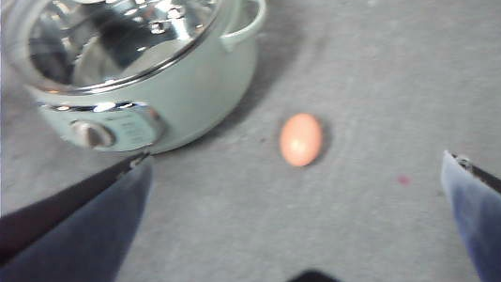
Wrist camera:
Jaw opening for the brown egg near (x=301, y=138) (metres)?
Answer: 0.044
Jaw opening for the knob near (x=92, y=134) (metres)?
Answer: 0.034
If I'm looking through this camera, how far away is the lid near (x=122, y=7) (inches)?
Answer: 19.7
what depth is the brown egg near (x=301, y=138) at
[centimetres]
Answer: 43.0
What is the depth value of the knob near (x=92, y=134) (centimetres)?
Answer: 39.7
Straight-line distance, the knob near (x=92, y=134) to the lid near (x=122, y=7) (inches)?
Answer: 6.8
